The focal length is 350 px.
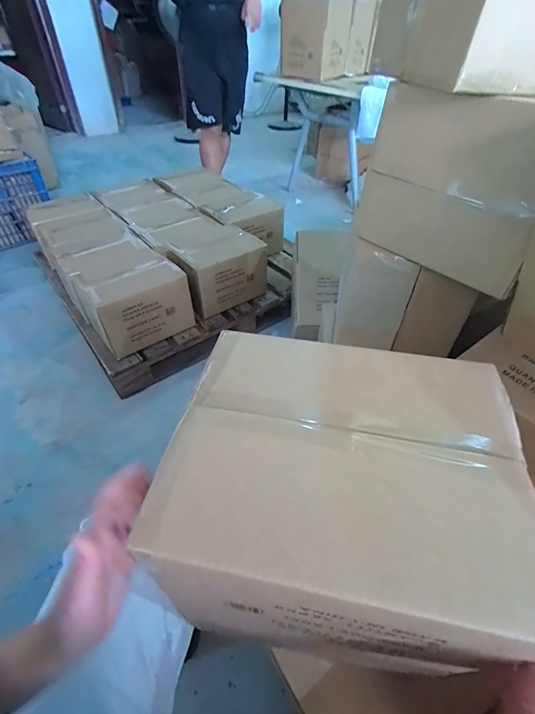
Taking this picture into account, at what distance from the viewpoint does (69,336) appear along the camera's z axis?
4.718 feet

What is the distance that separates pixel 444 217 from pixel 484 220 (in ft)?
0.221

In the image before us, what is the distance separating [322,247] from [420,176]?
559 mm

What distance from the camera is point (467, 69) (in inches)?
17.06

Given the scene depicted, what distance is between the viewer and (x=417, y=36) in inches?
18.89

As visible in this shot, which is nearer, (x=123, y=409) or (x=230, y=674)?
(x=230, y=674)

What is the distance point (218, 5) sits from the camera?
1.928 m

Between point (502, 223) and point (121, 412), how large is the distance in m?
1.161

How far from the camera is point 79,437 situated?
3.729 feet

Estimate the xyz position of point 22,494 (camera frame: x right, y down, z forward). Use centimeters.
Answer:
(-69.8, 39.2, 99.2)

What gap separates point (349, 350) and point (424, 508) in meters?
0.183

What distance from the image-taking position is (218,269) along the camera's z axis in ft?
4.186

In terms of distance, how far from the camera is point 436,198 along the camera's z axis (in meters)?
0.577

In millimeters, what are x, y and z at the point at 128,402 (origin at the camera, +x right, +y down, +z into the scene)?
(-487, 161, 1223)

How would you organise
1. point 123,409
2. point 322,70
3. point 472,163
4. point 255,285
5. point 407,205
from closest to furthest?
point 472,163, point 407,205, point 123,409, point 255,285, point 322,70

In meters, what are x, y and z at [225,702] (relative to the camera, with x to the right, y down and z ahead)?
(-0.084, 0.686, 0.692)

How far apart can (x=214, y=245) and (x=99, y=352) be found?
60.4cm

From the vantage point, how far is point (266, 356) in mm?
390

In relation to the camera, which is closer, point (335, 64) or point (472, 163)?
point (472, 163)

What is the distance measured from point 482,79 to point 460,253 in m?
0.230

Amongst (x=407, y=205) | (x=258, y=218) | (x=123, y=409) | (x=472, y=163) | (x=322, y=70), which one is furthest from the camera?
(x=322, y=70)

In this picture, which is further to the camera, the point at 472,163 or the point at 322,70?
the point at 322,70

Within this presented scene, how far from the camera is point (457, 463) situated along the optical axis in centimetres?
29.0
